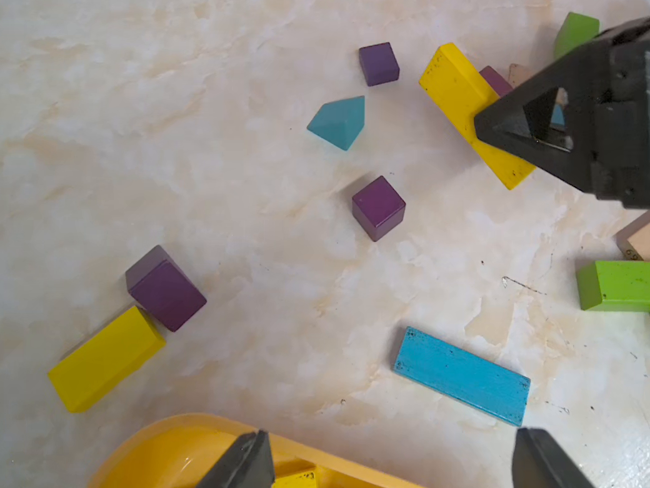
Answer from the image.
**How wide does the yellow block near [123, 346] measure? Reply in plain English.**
Close to 1.3 inches.

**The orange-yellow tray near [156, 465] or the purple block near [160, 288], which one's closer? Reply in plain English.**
The orange-yellow tray is nearer.

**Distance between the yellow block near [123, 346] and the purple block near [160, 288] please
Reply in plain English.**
Approximately 1.6 inches.

